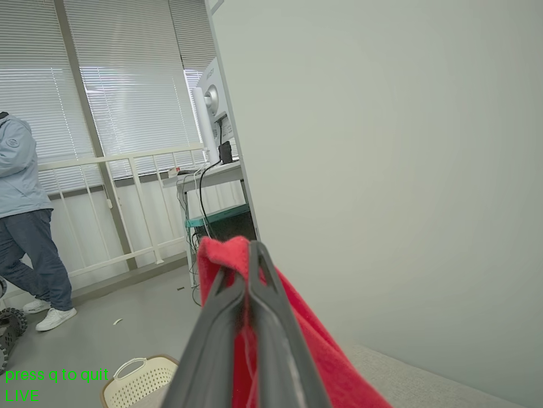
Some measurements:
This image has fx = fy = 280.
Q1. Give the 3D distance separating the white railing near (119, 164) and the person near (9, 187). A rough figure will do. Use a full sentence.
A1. Between the white railing near (119, 164) and the person near (9, 187), the distance is 0.9 m.

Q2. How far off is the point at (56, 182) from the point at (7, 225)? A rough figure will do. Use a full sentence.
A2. The point at (7, 225) and the point at (56, 182) are 0.6 m apart.

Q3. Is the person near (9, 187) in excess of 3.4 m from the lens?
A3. no

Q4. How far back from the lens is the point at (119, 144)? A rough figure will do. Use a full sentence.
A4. The camera is separated from the point at (119, 144) by 2.3 m.

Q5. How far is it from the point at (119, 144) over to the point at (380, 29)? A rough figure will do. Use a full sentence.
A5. The segment joining the point at (119, 144) and the point at (380, 29) has a length of 2.3 m.

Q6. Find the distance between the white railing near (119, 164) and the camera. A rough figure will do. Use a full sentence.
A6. Looking through the camera, the white railing near (119, 164) is about 2.3 m away.

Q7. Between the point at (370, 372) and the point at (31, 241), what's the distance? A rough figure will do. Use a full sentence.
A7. The point at (31, 241) lies at a distance from the point at (370, 372) of about 1.9 m.

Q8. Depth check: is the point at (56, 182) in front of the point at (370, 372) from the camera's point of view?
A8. no

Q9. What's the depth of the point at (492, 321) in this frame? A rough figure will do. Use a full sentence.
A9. The camera sees the point at (492, 321) at a depth of 0.5 m.

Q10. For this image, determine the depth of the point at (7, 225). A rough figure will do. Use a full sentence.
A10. The point at (7, 225) appears at a camera distance of 1.5 m.

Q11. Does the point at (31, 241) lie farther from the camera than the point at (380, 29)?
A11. yes

